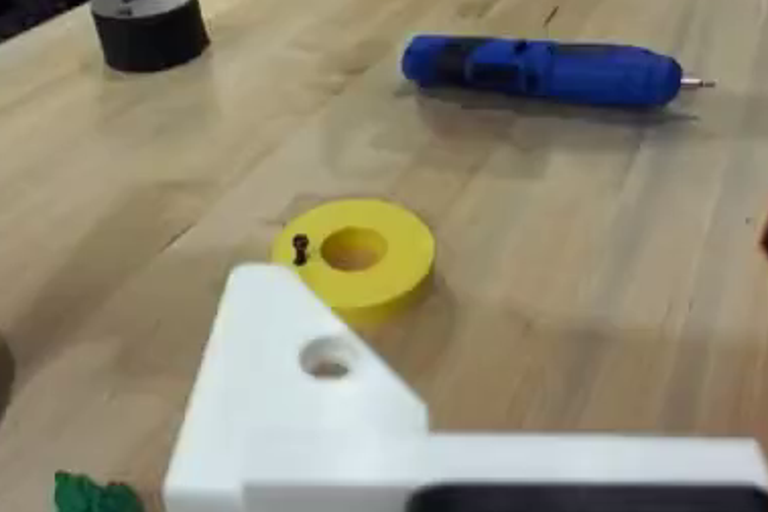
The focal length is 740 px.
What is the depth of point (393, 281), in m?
0.39
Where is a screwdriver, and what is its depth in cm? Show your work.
Position in the image: (620, 76)
Opposite edges: (402, 61), (713, 82)
Size in the image = sqrt((713 - 402)**2 + (82 - 61)**2) = 312 px
True size ~ 23.7 cm
Depth = focal length * true size / size in the image = 740 * 23.7 / 312 = 56.2 cm
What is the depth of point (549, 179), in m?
0.48
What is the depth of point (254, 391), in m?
0.12
